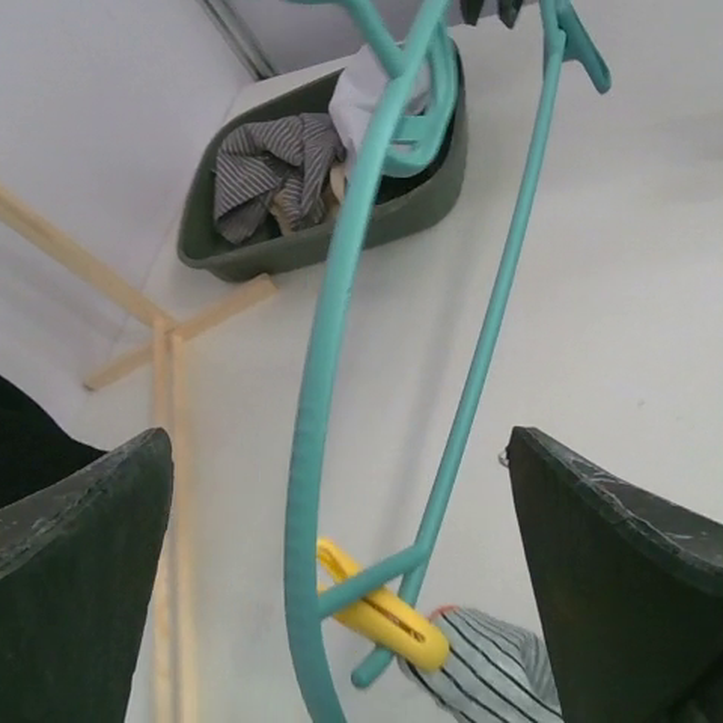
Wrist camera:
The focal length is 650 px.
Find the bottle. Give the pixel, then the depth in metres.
I can't answer that: there isn't a bottle in the photo.

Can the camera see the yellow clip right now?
Yes.

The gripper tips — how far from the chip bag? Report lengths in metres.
No chip bag in view, so I can't say.

